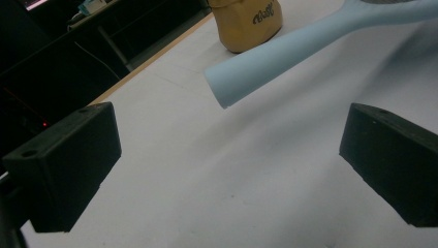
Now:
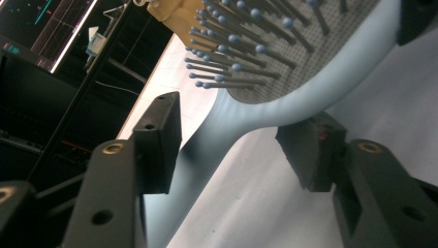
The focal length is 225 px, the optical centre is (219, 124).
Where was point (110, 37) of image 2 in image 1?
[112, 4]
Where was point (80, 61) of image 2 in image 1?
[61, 13]
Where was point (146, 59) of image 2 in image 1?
[134, 42]
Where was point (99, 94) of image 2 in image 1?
[71, 55]
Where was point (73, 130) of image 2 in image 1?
[23, 81]
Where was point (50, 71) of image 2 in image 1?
[26, 8]
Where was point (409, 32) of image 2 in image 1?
out of view
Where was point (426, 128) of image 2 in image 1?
out of view
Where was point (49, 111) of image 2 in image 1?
[2, 48]
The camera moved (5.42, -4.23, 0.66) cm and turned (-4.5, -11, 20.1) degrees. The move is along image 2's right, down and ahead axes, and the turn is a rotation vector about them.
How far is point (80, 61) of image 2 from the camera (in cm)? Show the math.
Same point in image 1: (61, 13)
Lens distortion: small
With the camera's turn undone = (61, 13) rotated by (4.5, 11, -20.1) degrees = (87, 55)
Disparity in x = 87 - 80 = 7 px, too small to triangulate
Depth ~ 141.6 cm
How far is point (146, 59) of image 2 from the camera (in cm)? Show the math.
Same point in image 1: (134, 42)
Lens distortion: small
With the camera's turn undone = (134, 42) rotated by (4.5, 11, -20.1) degrees = (154, 54)
Disparity in x = 154 - 146 = 8 px, too small to triangulate
Depth ~ 163.3 cm
